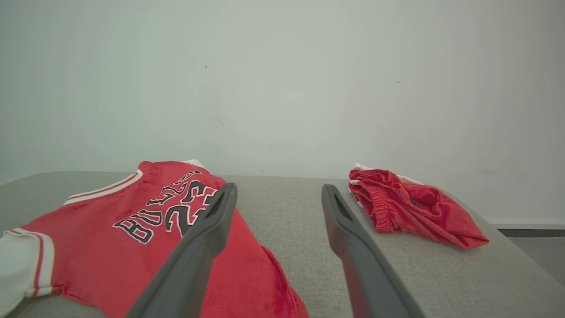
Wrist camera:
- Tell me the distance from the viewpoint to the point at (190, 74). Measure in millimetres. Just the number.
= 656
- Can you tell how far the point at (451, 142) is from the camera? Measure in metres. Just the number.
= 0.665
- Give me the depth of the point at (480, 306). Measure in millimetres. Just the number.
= 208
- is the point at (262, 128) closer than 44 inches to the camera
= yes
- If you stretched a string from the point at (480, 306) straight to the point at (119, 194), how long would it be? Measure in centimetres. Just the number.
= 49.2
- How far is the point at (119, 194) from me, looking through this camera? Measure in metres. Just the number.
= 0.348
